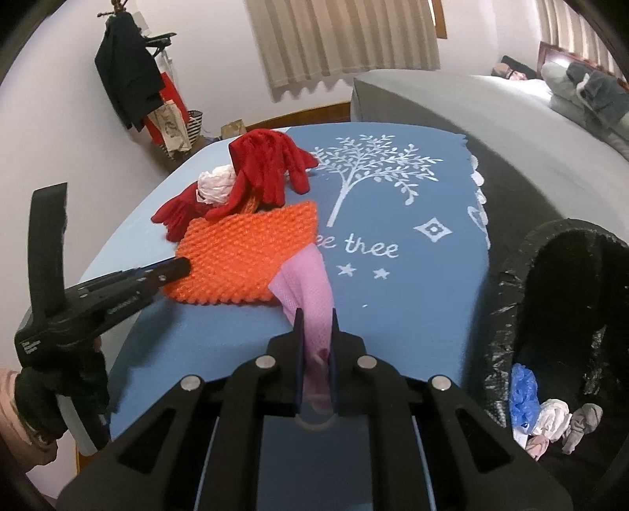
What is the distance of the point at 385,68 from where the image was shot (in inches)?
58.79

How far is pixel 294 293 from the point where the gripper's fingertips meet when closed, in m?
0.022

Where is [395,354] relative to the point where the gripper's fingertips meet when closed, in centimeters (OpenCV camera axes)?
(4.8, 2.3, 0.6)

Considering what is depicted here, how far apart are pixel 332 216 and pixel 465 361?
0.173m

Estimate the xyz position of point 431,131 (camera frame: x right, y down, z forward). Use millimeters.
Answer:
(195, -215, 333)

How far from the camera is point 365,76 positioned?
1188 mm

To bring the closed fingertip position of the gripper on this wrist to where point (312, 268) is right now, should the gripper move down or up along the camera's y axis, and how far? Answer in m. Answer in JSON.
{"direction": "up", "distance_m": 0.031}

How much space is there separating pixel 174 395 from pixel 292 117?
87.62 inches

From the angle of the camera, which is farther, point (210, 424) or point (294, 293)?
point (294, 293)

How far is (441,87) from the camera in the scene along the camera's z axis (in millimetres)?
745

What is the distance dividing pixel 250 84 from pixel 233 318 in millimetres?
2138

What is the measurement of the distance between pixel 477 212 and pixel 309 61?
77.90 inches

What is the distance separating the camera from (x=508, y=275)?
0.407 feet

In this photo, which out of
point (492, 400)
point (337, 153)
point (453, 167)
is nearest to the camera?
point (492, 400)

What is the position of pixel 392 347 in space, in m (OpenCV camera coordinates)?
(0.048, 0.056, 0.138)

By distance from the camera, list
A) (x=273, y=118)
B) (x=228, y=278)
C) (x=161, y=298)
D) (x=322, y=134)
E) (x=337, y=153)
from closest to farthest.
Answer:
(x=228, y=278), (x=161, y=298), (x=337, y=153), (x=322, y=134), (x=273, y=118)

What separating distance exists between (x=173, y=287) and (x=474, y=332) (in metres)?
0.245

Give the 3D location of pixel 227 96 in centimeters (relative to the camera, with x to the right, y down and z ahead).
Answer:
(-76.6, -139.8, 164.4)

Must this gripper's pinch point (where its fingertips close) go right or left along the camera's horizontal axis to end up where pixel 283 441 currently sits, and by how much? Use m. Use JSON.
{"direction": "left", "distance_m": 0.020}

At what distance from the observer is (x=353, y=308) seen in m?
0.163

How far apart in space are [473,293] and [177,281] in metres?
0.247

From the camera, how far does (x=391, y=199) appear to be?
23.1 centimetres

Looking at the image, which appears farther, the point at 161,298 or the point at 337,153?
the point at 337,153

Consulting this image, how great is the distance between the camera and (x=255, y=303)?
0.184m

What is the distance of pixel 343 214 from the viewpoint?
0.759 ft

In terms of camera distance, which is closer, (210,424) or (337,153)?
(210,424)

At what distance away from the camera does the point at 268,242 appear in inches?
7.95
